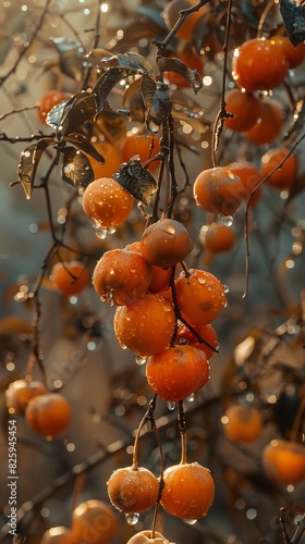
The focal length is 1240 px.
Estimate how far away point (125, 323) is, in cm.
75.4
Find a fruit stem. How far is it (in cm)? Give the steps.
Pixel: (182, 431)
Edge pixels: (180, 400), (184, 464)
Span in pixels = √((184 − 180)² + (464 − 400)²) = 64 px
Real span ≈ 4.0 cm
Distance = focal length × real span ÷ span in pixels = 1240 × 4.0 ÷ 64 = 77.5 cm
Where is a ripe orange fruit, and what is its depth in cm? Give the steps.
Pixel: (178, 372)
Edge pixels: (148, 382), (207, 361)
Span in pixels = √((207 − 148)² + (382 − 361)²) = 63 px
Real span ≈ 3.8 cm
Distance = focal length × real span ÷ span in pixels = 1240 × 3.8 ÷ 63 = 74.8 cm
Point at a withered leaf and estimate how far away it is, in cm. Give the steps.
Pixel: (32, 163)
Edge pixels: (25, 195), (41, 138)
Span in pixels = √((41 − 25)² + (195 − 138)²) = 59 px
Real span ≈ 4.0 cm
Distance = focal length × real span ÷ span in pixels = 1240 × 4.0 ÷ 59 = 84.1 cm
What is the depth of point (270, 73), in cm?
93.8
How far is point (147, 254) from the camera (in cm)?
74.1
